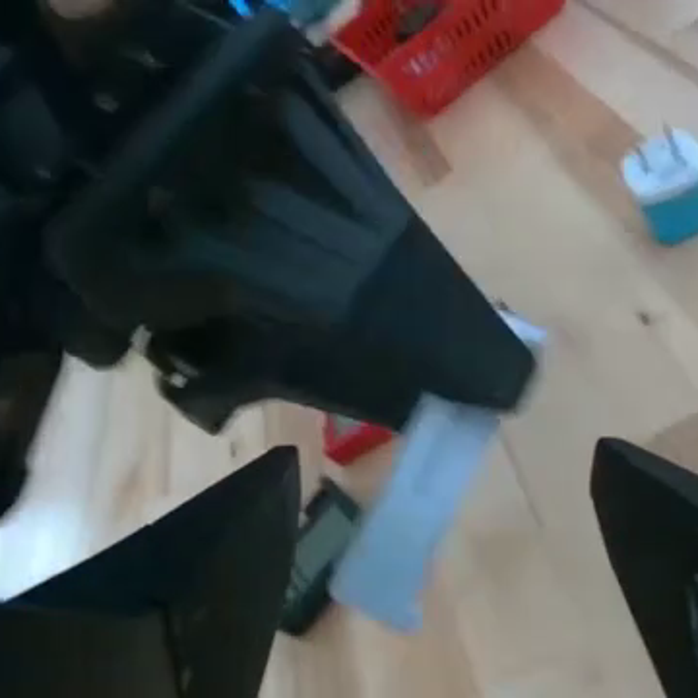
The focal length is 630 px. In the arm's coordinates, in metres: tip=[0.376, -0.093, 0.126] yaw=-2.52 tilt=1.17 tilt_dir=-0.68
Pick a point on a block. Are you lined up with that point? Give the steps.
Block: pixel (421, 508)
Where the gripper would land if it went straight down: (665, 661)
Error right in the image ≈ -0.015 m
Error up in the image ≈ 0.002 m
Image right, in the arm's axes = (cos(yaw), sin(yaw)) = (cos(-2.52), sin(-2.52)) = (-0.813, -0.582)
Image up, in the arm's axes = (-sin(yaw), cos(yaw)) = (0.582, -0.813)
Move = error right × image right + error up × image up = -0.015 × (-0.813, -0.582) + 0.002 × (0.582, -0.813) = (0.013, 0.007) m
Target = tip + move = (0.376, -0.093) + (0.013, 0.007) = (0.389, -0.086) m
Length of the move = √(0.013² + 0.007²) = 0.015 m
Lined up (within 0.02 m)? 0.015 < 0.02, so yes
